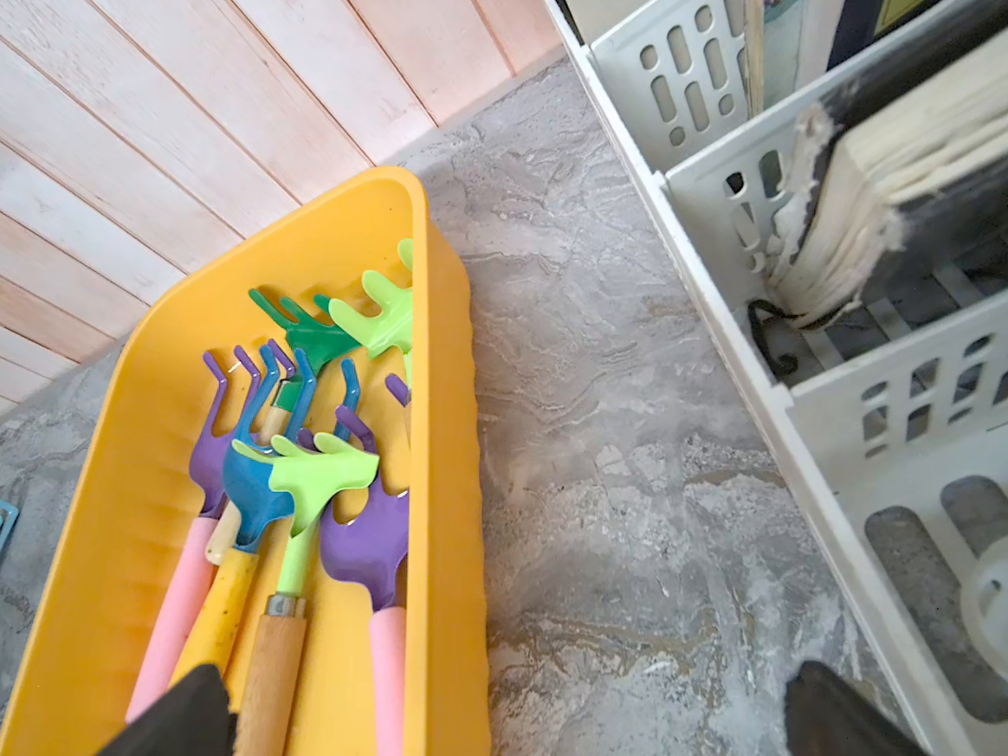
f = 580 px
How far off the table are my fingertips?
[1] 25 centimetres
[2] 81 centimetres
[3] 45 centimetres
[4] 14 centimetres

[4] 14 centimetres

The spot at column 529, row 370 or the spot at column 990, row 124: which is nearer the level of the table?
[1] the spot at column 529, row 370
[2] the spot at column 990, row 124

[1] the spot at column 529, row 370

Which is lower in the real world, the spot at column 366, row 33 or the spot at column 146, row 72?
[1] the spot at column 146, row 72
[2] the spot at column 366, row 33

[2] the spot at column 366, row 33

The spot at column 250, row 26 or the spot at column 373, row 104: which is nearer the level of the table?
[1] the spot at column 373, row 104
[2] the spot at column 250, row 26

[1] the spot at column 373, row 104

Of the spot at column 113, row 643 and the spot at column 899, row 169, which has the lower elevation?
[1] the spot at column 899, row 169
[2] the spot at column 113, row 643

[2] the spot at column 113, row 643

